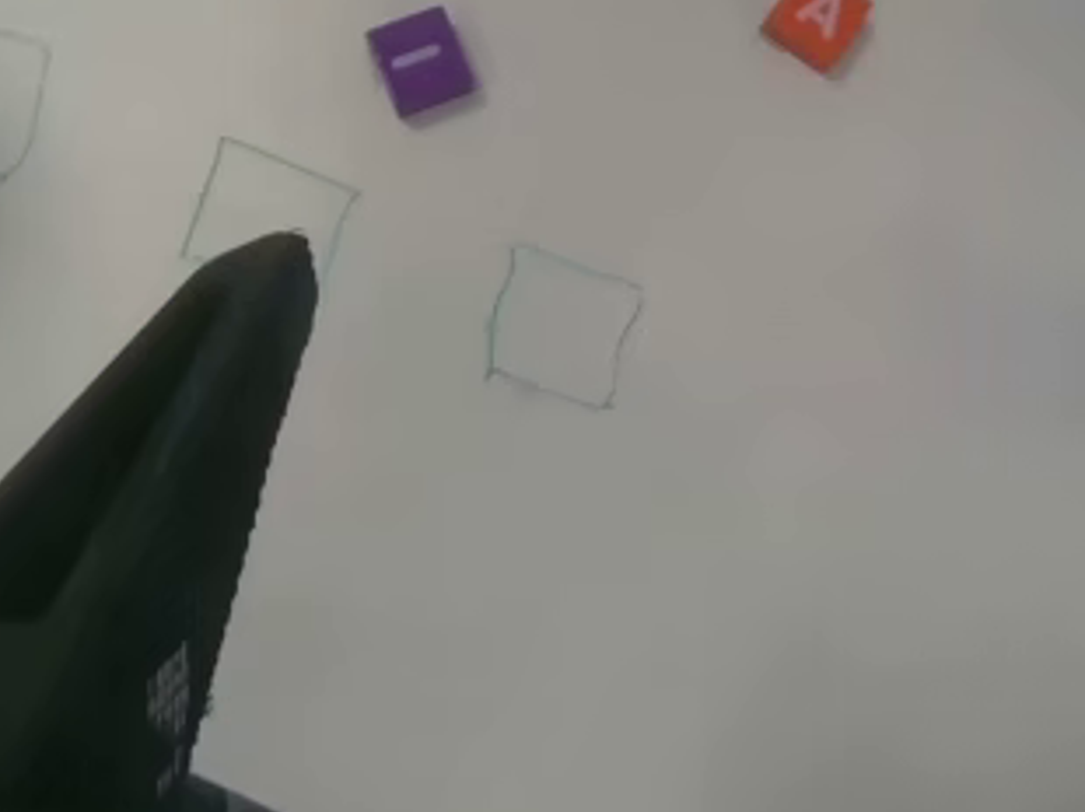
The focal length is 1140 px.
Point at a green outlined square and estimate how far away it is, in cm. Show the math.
Position in the image: (267, 194)
Edges: (200, 195), (336, 241)
Apparent span = sqrt((336 - 200)^2 + (241 - 195)^2) = 144 px
True span ≈ 5.0 cm
Distance from the camera = focal length * true span / apparent span = 1140 * 5.0 / 144 = 39.6 cm
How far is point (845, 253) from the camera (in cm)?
43.0
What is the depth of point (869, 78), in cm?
43.9
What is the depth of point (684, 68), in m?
0.43
